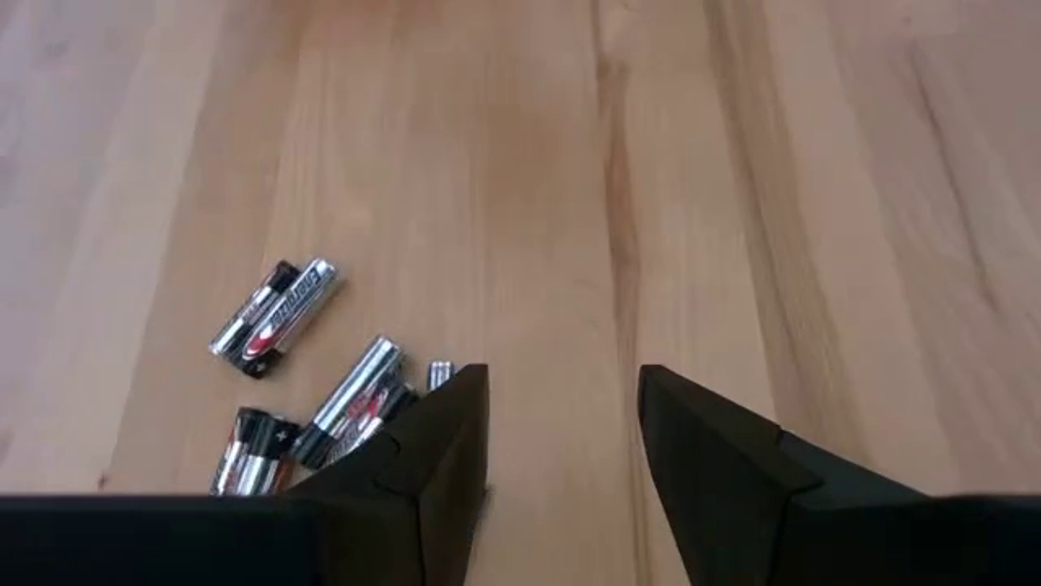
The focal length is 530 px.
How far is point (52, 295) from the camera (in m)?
0.223
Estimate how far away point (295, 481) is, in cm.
17.8
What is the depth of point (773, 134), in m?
0.197
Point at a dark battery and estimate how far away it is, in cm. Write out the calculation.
Position in the image: (265, 464)
Opposite edges: (245, 452), (289, 464)
Size in the image = √((289 − 245)² + (464 − 452)²) = 46 px
Real size ≈ 1.5 cm
Depth = focal length × real size ÷ size in the image = 530 × 1.5 ÷ 46 = 17.3 cm
